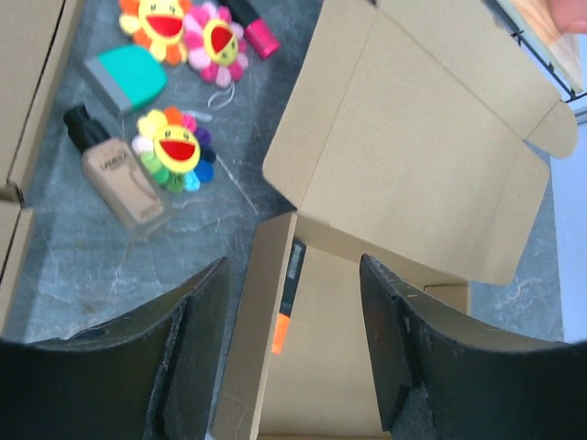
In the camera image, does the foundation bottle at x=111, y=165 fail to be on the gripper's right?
yes

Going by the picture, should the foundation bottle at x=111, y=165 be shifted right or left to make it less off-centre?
right

